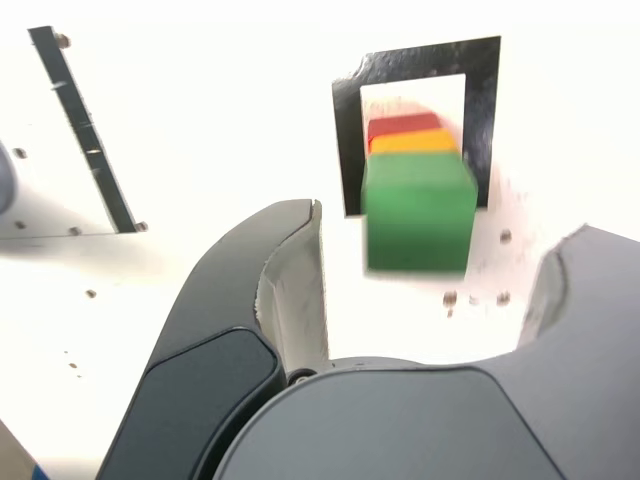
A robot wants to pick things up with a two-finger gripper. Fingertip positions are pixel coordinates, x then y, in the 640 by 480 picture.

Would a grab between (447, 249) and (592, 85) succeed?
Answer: No

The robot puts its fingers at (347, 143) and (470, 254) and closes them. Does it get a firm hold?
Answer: Yes

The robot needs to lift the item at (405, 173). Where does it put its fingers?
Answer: [[342, 202], [486, 196]]

